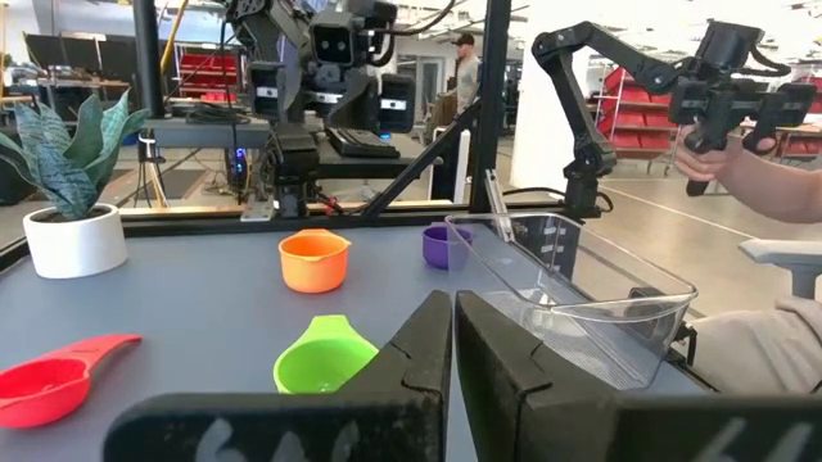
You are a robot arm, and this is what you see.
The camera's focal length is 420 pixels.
- the green cup at (329, 353) less than 38 cm from the end effector fingertips
- Yep.
